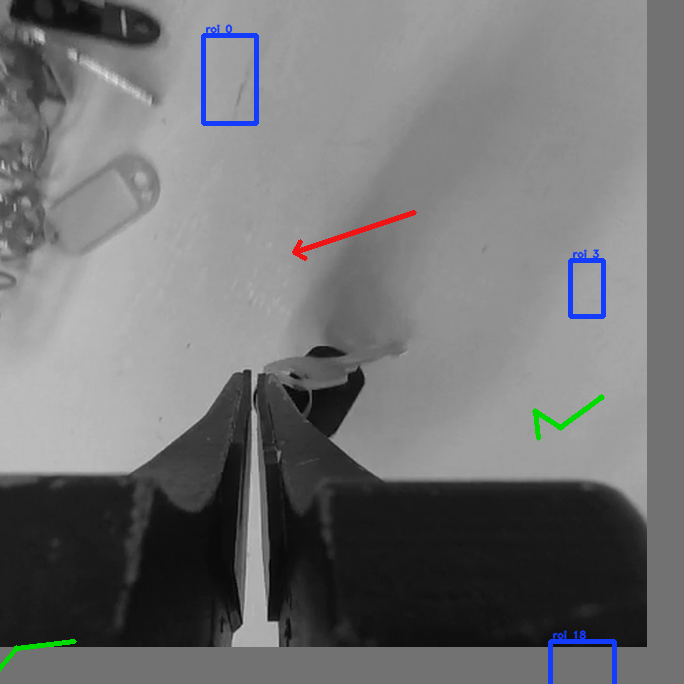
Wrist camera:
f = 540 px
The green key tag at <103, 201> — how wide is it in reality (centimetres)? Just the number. 2.2
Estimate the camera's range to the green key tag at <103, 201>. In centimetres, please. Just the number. 19.6
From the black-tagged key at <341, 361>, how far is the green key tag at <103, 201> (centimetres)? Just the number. 10.4
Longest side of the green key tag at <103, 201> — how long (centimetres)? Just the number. 5.0
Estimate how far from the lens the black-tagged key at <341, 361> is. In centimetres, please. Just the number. 18.9
